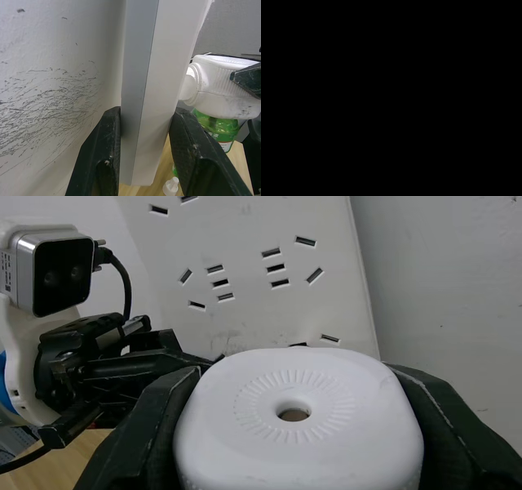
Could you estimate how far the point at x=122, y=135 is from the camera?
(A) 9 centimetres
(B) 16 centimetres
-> A
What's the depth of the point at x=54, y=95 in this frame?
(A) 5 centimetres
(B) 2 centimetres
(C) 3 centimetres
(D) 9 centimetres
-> D
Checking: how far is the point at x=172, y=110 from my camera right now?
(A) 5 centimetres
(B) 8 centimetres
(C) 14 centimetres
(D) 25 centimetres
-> B
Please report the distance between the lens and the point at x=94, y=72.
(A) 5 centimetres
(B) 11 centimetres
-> B
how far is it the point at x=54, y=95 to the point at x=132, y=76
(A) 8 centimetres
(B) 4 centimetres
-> B
